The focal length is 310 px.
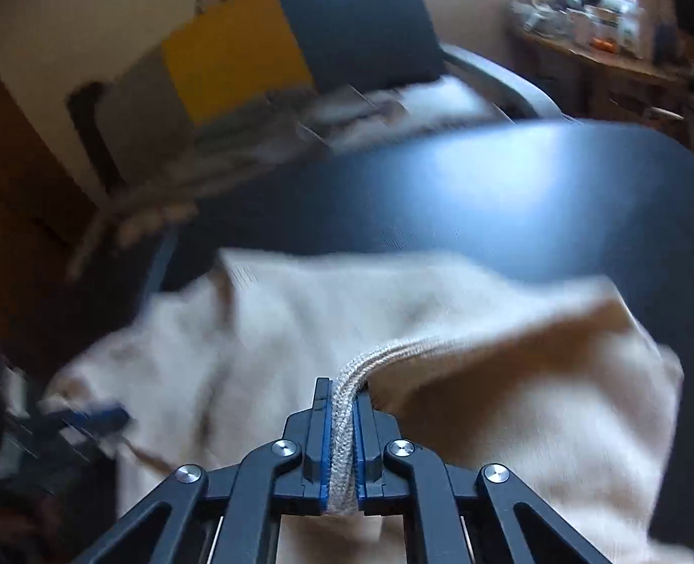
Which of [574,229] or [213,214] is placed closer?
[574,229]

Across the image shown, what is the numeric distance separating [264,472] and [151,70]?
105.3cm

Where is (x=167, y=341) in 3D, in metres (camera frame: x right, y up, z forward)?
(-0.159, -0.050, 0.239)

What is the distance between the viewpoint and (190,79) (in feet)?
2.213

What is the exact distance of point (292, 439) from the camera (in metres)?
0.080

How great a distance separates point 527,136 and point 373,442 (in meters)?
0.419

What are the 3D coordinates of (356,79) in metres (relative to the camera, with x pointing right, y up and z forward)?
(0.030, 0.572, 0.738)

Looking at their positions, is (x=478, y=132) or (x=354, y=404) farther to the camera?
(x=478, y=132)

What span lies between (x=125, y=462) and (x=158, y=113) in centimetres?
95.0

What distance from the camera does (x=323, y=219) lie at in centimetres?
32.2

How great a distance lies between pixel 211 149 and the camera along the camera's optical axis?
0.706 m

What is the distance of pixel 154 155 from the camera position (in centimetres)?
79.5

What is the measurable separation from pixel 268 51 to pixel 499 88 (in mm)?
603

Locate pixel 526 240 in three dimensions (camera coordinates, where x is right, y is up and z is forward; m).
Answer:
(0.157, 0.038, 0.238)

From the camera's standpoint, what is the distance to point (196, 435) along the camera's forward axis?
6.89 inches

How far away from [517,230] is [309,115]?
0.591 meters

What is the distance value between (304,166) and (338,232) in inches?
6.26

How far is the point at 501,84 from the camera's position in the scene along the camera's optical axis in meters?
0.491

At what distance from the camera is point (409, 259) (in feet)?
0.848

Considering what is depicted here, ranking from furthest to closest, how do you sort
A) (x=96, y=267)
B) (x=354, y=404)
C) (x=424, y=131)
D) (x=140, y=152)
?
1. (x=140, y=152)
2. (x=424, y=131)
3. (x=96, y=267)
4. (x=354, y=404)

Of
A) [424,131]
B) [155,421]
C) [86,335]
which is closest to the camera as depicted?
[155,421]

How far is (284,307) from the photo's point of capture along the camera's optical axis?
0.215 m

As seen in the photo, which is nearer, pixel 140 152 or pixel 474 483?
pixel 474 483
